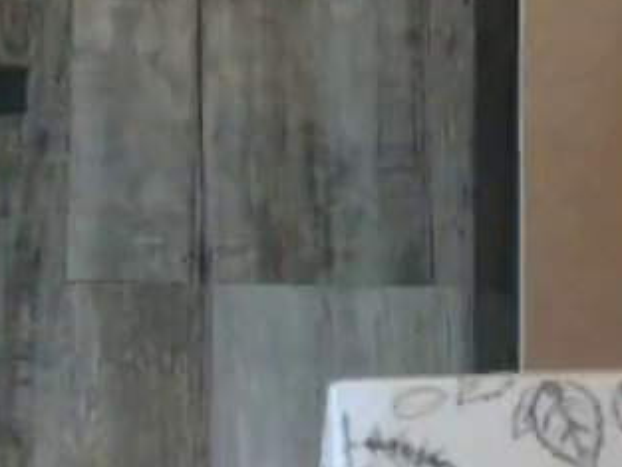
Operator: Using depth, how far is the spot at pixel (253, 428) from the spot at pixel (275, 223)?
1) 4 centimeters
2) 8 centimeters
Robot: 2
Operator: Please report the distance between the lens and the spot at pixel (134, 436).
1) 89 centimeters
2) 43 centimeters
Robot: 2
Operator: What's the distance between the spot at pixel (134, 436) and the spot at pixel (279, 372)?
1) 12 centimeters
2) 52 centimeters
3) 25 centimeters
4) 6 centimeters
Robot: 4
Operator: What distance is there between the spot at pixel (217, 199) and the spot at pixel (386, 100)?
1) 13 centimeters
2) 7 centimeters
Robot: 2
